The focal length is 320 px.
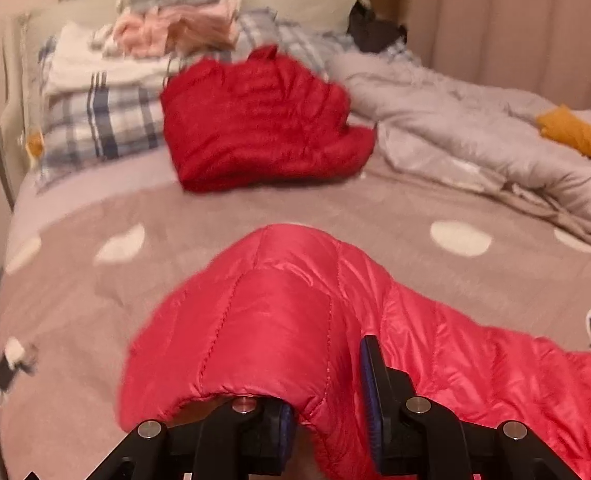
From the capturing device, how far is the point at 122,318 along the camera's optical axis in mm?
212

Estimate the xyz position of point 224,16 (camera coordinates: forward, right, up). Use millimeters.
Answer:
(519, -158, 451)

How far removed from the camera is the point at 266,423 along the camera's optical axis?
72 millimetres

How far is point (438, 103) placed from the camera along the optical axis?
1.911 ft

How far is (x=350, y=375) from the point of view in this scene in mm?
101

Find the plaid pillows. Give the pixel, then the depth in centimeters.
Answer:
[96,121], 45.9 centimeters

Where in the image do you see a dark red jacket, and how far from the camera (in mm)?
(262, 126), 376 mm

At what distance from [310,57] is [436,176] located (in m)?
0.534

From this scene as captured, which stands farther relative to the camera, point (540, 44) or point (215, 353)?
point (540, 44)

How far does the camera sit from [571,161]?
34.1 centimetres

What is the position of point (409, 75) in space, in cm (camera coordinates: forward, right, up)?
(70.2, 27.4, 42.8)

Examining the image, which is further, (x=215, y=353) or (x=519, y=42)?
(x=519, y=42)

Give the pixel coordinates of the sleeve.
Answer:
(256,323)

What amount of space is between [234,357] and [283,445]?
31 millimetres

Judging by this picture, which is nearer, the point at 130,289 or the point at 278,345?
the point at 278,345

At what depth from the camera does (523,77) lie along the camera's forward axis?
2.768 feet

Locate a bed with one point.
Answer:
(287, 220)

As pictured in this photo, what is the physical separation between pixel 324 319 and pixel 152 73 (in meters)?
0.572

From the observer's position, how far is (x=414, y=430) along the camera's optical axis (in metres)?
0.065

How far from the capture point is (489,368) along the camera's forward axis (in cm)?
13.8

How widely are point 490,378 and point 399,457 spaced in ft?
0.361
